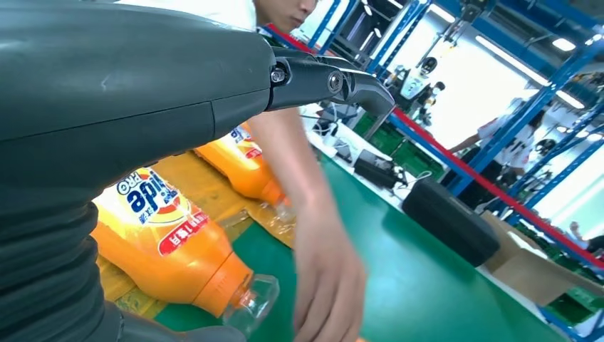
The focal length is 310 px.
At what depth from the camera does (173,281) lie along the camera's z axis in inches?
10.04

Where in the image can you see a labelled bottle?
(171, 243)

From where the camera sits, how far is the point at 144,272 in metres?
0.255

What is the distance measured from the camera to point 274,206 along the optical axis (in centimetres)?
48.6
